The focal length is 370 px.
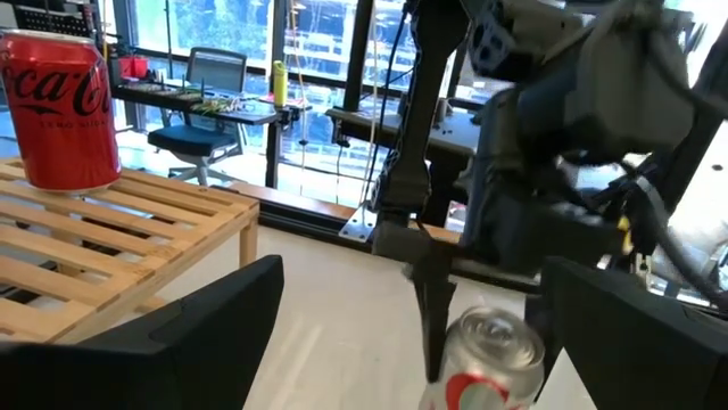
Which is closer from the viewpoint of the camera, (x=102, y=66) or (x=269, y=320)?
(x=269, y=320)

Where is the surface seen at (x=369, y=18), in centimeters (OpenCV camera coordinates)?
(0.5, -52.0, 100.4)

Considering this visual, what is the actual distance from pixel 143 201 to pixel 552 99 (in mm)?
320

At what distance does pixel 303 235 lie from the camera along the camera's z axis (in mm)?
654

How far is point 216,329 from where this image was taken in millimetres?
71

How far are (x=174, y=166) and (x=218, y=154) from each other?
0.585 meters

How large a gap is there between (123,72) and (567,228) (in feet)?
9.114

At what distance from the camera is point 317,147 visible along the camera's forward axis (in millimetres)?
2694

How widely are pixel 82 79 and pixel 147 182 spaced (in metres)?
0.106

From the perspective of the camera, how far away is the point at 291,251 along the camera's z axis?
1.974 ft

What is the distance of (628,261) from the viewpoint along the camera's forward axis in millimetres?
531

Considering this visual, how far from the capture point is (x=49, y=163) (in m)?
0.288

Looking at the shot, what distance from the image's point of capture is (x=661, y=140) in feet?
0.586

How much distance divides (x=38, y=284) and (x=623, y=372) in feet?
0.900

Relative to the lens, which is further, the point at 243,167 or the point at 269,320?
the point at 243,167

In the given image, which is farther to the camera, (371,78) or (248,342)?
(371,78)

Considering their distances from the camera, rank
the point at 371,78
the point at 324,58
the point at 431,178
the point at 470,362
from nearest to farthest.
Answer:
the point at 470,362 → the point at 431,178 → the point at 371,78 → the point at 324,58

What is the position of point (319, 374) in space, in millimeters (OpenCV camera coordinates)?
(-51, 174, 387)

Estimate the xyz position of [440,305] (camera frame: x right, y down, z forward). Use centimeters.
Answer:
(4.8, 6.3, 24.1)

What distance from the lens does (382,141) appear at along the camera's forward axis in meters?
0.971

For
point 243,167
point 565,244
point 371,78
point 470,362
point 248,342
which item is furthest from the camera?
point 243,167

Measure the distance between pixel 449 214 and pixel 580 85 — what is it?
0.761m

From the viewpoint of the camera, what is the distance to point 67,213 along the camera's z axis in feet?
0.935
